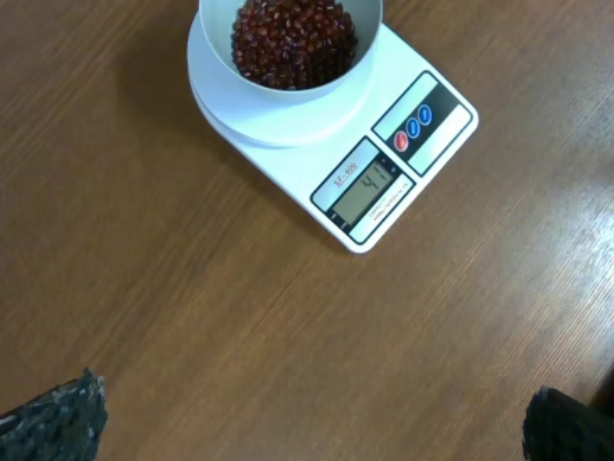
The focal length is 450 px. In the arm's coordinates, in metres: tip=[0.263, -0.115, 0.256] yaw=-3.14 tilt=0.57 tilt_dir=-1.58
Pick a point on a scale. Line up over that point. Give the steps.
Scale: pixel (354, 149)
Spot straight below the gripper: (319, 328)
Error right in the image ≈ 0.025 m
Error up in the image ≈ 0.138 m
Image right, in the arm's axes = (cos(yaw), sin(yaw)) = (cos(-3.14), sin(-3.14)) = (-1.000, -0.002)
Image up, in the arm's axes = (-sin(yaw), cos(yaw)) = (0.002, -1.000)
Move = error right × image right + error up × image up = 0.025 × (-1.000, -0.002) + 0.138 × (0.002, -1.000) = (-0.025, -0.138) m
New position = tip + move = (0.263, -0.115) + (-0.025, -0.138) = (0.238, -0.253) m
Length of the move = √((-0.025)² + (-0.138)²) = 0.140 m
Lined up before the move (within 0.02 m)? 0.140 ≥ 0.02, so no
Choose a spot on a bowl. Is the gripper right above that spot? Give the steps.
Bowl: pixel (217, 36)
Spot straight below the gripper: (319, 328)
Error right in the image ≈ -0.073 m
Error up in the image ≈ 0.204 m
Image right, in the arm's axes = (cos(yaw), sin(yaw)) = (cos(-3.14), sin(-3.14)) = (-1.000, -0.002)
Image up, in the arm's axes = (-sin(yaw), cos(yaw)) = (0.002, -1.000)
Move = error right × image right + error up × image up = -0.073 × (-1.000, -0.002) + 0.204 × (0.002, -1.000) = (0.073, -0.204) m
New position = tip + move = (0.263, -0.115) + (0.073, -0.204) = (0.336, -0.319) m
Length of the move = √(0.073² + (-0.204)²) = 0.217 m
Lined up (within 0.02 m)? 0.217 ≥ 0.02, so no
